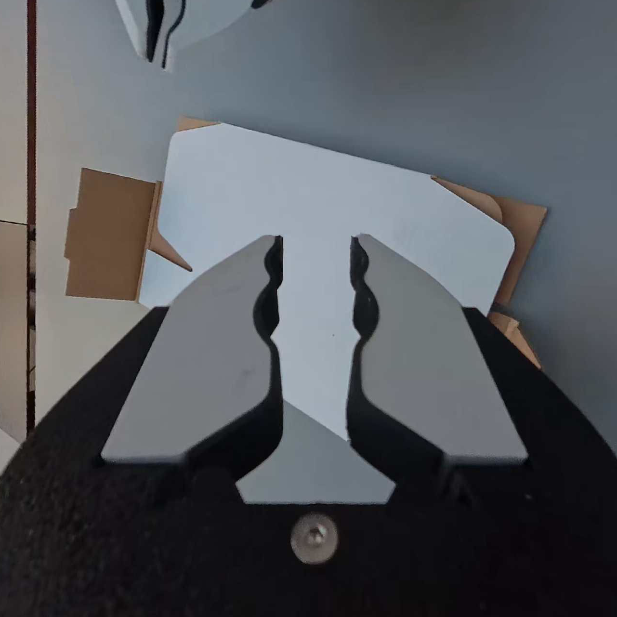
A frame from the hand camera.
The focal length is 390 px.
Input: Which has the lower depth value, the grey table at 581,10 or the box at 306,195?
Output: Closer: the grey table
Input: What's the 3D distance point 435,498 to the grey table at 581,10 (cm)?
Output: Best guess: 19.8 centimetres.
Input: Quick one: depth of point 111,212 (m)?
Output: Point 111,212 sits about 0.289 metres away.
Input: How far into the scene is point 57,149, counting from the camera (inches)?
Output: I'd say 14.4 inches.
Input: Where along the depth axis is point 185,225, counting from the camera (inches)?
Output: I'd say 11.1 inches.
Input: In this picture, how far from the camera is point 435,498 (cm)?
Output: About 6.0 centimetres.
